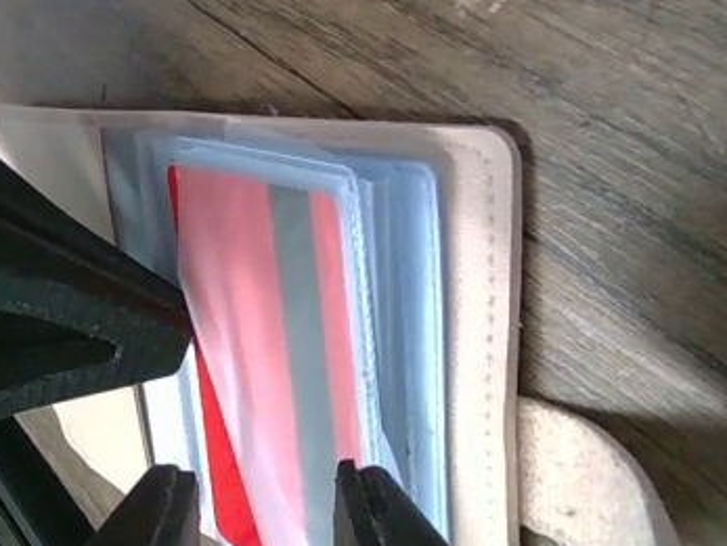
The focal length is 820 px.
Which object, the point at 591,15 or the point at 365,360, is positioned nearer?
the point at 591,15

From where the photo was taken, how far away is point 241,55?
147 millimetres

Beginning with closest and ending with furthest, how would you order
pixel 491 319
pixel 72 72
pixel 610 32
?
pixel 610 32 < pixel 491 319 < pixel 72 72

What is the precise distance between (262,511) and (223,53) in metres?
0.090

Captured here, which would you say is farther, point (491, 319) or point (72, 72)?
point (72, 72)

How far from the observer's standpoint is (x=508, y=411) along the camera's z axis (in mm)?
127

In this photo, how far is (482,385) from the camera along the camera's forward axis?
0.416ft

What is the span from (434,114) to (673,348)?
0.046 m

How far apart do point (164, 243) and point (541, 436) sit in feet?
0.275

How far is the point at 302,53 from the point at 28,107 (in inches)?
4.08

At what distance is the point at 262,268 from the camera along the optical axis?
5.62 inches

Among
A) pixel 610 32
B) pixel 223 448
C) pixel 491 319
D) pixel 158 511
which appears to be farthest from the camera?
pixel 223 448

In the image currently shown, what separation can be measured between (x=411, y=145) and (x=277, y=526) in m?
0.082

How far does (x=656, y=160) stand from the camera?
104 millimetres

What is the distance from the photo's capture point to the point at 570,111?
0.358ft

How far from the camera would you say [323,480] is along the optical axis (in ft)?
0.484

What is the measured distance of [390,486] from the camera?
88 millimetres

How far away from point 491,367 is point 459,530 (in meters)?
0.030

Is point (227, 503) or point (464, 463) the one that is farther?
point (227, 503)

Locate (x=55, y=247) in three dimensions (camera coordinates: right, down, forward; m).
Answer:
(-0.058, -0.005, 0.148)

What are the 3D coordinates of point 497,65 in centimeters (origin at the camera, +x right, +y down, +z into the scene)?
(1.8, -2.9, 11.4)

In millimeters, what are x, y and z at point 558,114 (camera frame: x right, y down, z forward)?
(25, -21, 110)

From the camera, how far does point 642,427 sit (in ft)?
0.382
